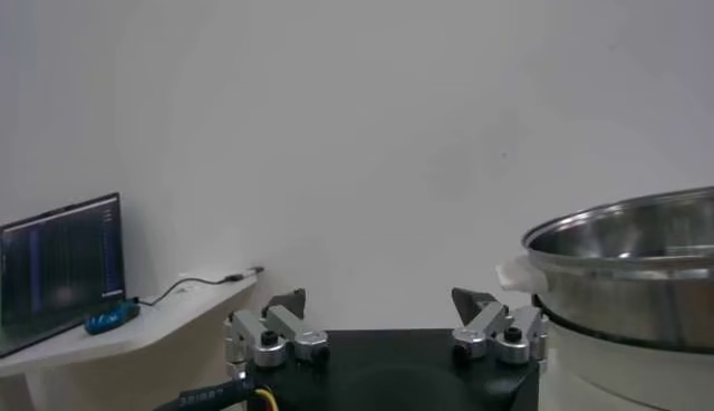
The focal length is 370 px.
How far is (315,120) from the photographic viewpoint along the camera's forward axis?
30.47 inches

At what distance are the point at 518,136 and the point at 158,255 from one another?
0.839 meters

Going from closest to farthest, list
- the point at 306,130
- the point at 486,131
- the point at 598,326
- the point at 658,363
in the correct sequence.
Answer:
1. the point at 658,363
2. the point at 598,326
3. the point at 486,131
4. the point at 306,130

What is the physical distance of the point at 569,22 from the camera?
66.4 centimetres

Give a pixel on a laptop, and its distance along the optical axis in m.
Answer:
(60, 268), 0.862 m

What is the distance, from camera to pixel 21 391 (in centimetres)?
83.2

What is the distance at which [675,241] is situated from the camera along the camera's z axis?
0.446 meters

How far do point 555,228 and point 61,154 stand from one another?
1.108 m

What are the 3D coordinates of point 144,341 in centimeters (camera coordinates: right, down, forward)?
(-30.1, 18.4, 50.6)

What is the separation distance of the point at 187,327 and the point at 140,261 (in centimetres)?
20.0

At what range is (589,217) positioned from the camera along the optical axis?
486mm

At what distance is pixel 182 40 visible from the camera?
0.828 m

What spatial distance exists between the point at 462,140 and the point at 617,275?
46.9cm

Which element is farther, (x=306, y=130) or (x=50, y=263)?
(x=50, y=263)

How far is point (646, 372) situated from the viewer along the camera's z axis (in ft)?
0.937

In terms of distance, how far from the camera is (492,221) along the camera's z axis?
71.4 cm

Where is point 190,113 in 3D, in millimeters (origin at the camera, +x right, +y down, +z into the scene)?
(-389, -218, 834)

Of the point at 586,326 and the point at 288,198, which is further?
the point at 288,198
